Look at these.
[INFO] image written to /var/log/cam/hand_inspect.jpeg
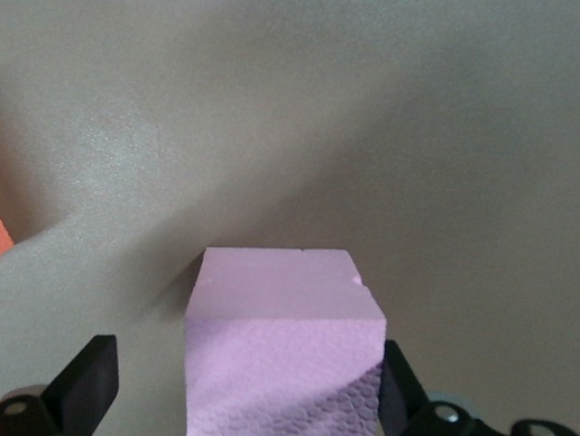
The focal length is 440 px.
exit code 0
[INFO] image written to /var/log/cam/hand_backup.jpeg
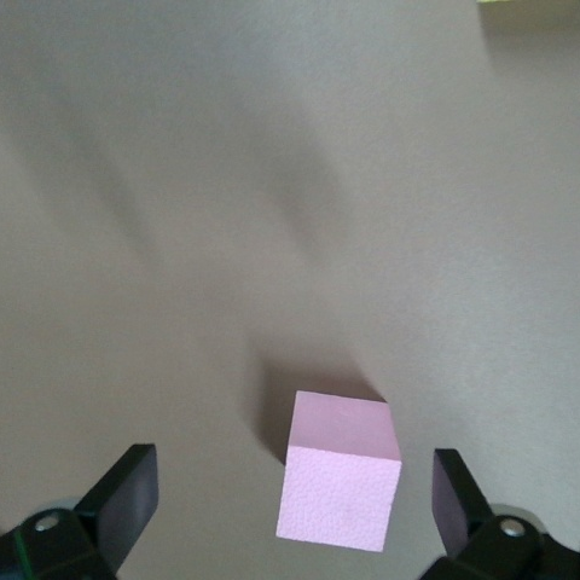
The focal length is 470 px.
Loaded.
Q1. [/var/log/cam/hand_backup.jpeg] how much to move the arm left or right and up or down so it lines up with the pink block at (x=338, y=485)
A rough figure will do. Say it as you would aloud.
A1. Right by two centimetres, down by four centimetres.

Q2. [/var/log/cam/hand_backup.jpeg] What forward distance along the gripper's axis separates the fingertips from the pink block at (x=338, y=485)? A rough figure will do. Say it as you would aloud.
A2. Eight centimetres.

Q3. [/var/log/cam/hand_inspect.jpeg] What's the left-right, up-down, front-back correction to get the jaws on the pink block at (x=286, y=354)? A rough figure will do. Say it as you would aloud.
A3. Right by one centimetre, up by two centimetres, back by four centimetres.

